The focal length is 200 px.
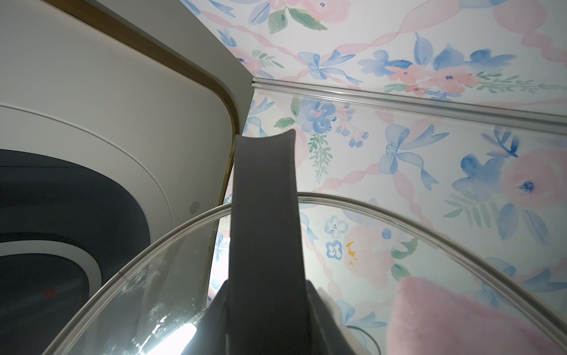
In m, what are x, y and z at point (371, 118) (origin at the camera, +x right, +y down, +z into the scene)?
(0.326, -0.180, 0.646)

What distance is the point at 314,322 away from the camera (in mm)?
72

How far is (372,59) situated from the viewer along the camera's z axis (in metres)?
0.459

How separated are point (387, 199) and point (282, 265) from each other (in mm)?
654

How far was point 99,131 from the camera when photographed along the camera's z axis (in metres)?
0.910

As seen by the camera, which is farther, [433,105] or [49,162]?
[49,162]

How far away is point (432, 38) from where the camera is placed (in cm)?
35.0

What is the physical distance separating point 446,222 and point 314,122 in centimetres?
48.3

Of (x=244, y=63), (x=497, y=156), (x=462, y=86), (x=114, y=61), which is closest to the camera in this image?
(x=462, y=86)

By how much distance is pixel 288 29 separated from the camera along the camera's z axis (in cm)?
46.1

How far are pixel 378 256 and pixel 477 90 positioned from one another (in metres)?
0.465

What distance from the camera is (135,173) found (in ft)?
3.744

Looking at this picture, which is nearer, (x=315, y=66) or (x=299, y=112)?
(x=315, y=66)

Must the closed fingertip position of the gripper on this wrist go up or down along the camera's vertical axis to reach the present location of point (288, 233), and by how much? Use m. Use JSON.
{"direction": "up", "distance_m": 0.029}

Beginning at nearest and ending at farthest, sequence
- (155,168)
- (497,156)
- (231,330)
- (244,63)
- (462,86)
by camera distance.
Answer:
(231,330), (462,86), (497,156), (244,63), (155,168)

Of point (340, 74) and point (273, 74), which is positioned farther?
point (273, 74)

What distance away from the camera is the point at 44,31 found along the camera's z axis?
665mm

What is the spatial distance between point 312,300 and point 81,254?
1.564 metres

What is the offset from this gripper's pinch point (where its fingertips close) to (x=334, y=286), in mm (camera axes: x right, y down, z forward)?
(214, 291, 572)

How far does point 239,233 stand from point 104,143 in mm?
1186

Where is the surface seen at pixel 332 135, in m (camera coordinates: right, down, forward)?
(0.216, -0.140, 0.699)

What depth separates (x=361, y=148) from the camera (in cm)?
65.8

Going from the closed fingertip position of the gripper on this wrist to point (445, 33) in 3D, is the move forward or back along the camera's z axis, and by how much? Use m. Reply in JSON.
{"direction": "forward", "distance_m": 0.236}

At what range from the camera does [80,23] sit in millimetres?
729

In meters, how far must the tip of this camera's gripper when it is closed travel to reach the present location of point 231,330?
0.029

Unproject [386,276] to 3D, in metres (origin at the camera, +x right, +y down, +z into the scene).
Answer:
(0.355, 0.282, 0.607)

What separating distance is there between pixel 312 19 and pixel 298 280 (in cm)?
47.5
